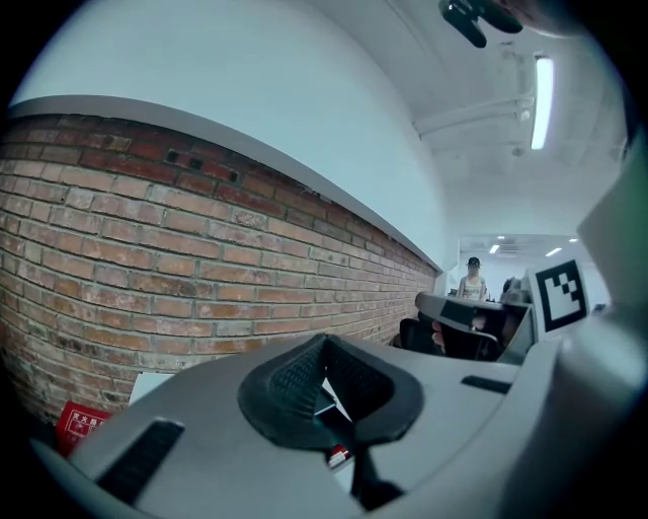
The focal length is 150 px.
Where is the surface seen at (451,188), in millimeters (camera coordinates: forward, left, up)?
(2455, -2618, 1475)

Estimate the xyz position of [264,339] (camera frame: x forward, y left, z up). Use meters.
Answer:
(0.485, 0.211, -0.283)

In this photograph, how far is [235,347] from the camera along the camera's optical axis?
418mm

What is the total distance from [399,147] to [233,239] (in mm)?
1152

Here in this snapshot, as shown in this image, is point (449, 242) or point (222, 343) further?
point (449, 242)

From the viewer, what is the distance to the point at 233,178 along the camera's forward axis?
0.40m

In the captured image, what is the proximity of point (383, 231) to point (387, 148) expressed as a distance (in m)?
0.51

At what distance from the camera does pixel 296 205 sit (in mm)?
549

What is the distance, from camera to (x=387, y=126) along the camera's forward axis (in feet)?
2.44

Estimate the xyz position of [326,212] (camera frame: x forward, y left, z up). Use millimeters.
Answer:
(647, -9, 204)

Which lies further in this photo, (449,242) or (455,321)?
(449,242)

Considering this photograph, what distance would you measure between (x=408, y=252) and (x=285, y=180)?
1247 millimetres

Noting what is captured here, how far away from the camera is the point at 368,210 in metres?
0.64

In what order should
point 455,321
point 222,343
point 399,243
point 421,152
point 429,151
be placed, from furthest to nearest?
1. point 429,151
2. point 421,152
3. point 399,243
4. point 222,343
5. point 455,321

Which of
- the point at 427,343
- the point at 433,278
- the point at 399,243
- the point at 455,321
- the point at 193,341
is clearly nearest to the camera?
the point at 455,321

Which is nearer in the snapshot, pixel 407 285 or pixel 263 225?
pixel 263 225

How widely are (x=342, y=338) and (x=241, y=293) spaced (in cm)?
43.5

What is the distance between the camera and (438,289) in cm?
241.2

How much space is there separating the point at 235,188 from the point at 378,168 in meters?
0.63

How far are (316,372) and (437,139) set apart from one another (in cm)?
287.7

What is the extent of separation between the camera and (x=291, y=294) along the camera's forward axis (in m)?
0.55

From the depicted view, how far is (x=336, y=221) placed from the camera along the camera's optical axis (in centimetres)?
68.9

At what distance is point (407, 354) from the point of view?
0.07 metres
